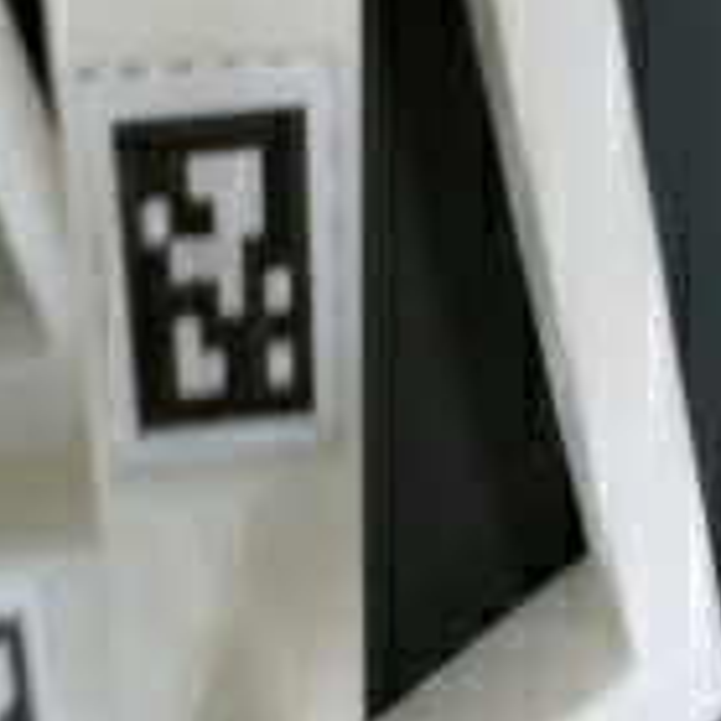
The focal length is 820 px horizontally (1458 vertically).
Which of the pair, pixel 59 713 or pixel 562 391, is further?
pixel 562 391

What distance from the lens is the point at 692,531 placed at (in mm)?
187

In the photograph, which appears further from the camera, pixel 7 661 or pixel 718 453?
pixel 718 453

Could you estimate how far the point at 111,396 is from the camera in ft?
0.292

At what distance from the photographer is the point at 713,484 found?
0.729 ft

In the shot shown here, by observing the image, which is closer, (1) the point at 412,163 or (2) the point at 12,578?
(2) the point at 12,578

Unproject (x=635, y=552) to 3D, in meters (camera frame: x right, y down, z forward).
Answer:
(0.062, 0.024, 0.187)

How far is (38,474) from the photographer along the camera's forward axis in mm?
97

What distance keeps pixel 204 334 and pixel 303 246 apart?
0.012 metres

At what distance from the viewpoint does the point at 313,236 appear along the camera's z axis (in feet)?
0.289

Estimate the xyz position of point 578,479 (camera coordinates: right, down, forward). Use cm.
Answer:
(5.3, 1.7, 20.3)

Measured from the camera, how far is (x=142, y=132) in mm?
83

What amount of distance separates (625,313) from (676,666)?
0.180 feet

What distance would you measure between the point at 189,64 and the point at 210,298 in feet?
0.046

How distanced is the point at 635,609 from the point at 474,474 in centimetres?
4.3

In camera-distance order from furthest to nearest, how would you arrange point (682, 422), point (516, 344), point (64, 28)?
point (516, 344), point (682, 422), point (64, 28)

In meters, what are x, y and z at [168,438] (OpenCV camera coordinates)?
(-0.022, 0.005, 0.091)

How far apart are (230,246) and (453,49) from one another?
0.110m

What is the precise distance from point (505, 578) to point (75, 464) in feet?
0.476

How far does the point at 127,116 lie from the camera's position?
0.083 meters

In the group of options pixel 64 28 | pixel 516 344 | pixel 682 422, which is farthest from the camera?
pixel 516 344

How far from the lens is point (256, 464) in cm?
9.3

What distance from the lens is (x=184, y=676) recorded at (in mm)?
97
